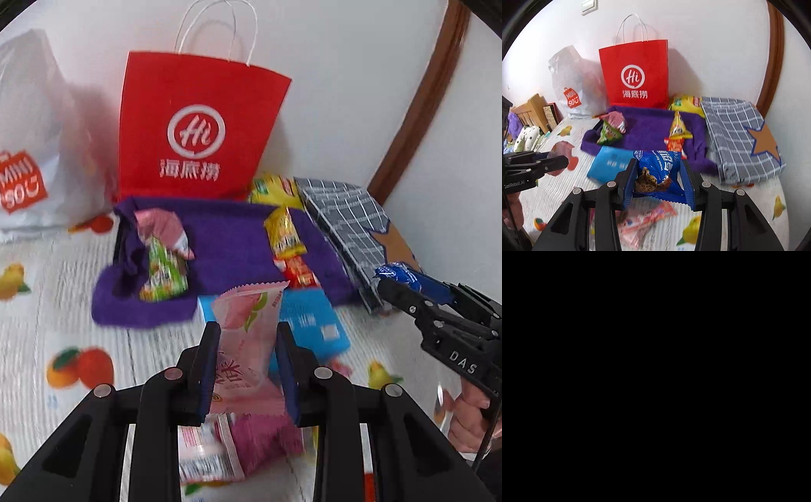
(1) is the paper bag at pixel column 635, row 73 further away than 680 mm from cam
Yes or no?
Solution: No.
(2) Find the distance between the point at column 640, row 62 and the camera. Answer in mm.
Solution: About 317 mm.
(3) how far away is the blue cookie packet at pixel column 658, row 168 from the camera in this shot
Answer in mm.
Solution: About 103 mm.
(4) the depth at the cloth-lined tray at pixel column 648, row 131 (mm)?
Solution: About 374 mm.
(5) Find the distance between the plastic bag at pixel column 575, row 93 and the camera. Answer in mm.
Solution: About 365 mm.
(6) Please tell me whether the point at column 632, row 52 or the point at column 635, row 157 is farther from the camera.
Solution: The point at column 632, row 52.
